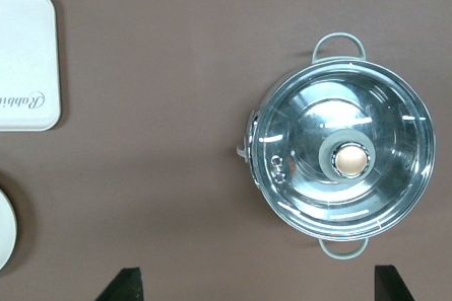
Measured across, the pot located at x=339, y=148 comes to 24.5 cm.
